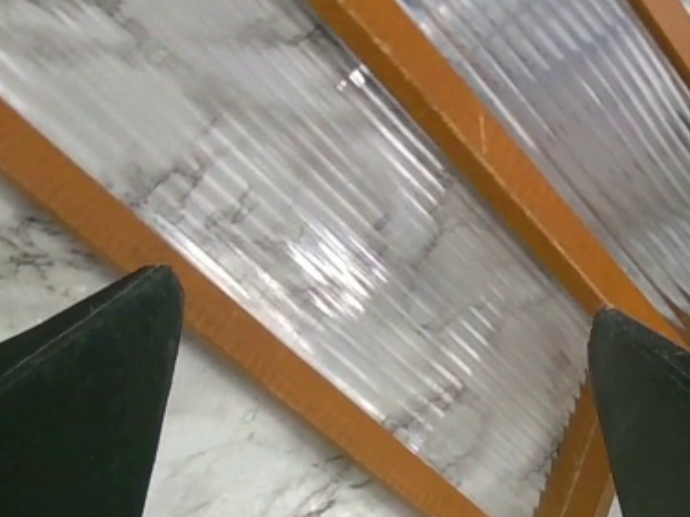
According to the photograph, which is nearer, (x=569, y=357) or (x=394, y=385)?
(x=394, y=385)

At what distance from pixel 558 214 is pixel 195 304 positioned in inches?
5.84

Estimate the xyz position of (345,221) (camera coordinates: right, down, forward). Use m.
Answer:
(0.001, -0.019, 0.363)

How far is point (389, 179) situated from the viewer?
382 mm

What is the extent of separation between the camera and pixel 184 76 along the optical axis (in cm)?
32.8

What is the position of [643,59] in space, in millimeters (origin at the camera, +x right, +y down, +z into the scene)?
(116, -77, 268)

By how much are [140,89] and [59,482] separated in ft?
0.786

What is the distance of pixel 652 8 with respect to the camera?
26.6 cm

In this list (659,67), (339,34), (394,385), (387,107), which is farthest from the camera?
(387,107)

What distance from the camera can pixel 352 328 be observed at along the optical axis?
35.4cm

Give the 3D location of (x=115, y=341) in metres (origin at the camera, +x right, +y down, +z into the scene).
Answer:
(-0.038, 0.014, 0.124)

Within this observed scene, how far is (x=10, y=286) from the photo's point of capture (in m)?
0.276

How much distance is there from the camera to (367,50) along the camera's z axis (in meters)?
0.187

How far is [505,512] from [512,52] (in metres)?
0.258

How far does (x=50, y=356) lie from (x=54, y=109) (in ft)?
0.697

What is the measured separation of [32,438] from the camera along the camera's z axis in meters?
0.097

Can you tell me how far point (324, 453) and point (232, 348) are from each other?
0.076 meters

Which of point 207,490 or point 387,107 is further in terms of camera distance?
point 387,107

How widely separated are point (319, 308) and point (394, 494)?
0.304ft

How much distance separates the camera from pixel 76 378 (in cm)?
11.0

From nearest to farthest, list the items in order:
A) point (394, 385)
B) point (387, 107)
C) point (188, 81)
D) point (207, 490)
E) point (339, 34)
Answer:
point (339, 34) < point (207, 490) < point (188, 81) < point (394, 385) < point (387, 107)

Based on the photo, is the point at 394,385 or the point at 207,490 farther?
the point at 394,385

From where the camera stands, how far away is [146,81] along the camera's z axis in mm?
317
